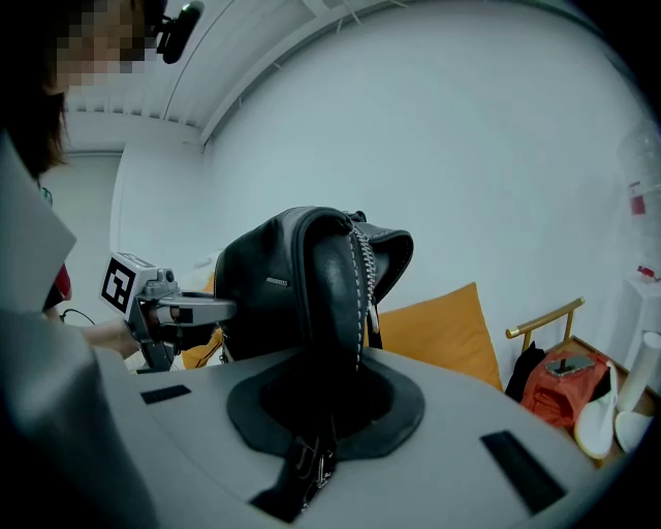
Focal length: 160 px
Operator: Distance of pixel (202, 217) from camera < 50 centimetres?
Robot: nope
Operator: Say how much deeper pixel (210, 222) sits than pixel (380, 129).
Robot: The gap is 55.5 centimetres.
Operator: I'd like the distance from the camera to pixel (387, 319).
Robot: It's about 51.0 centimetres away.
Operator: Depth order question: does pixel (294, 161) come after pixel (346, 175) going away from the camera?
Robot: yep
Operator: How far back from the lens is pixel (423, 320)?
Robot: About 43.6 centimetres from the camera.
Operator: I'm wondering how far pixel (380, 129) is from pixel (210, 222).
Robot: Close to 129.5 centimetres.
